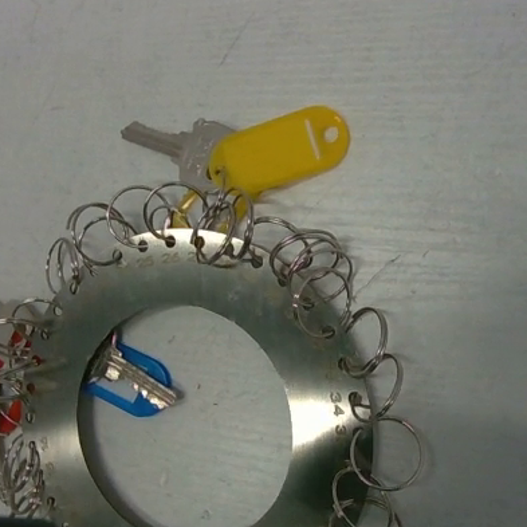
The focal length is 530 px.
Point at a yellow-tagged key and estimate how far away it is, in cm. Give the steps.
Location: (303, 144)
Opposite edges: (210, 176), (347, 128)
Size in pixels = sqrt((347 - 210)^2 + (176 - 128)^2) = 145 px
True size ≈ 4.8 cm
Distance = focal length * true size / size in pixels = 530 * 4.8 / 145 = 17.5 cm
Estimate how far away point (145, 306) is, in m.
0.188
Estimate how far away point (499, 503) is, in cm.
15.3
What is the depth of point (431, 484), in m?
0.159
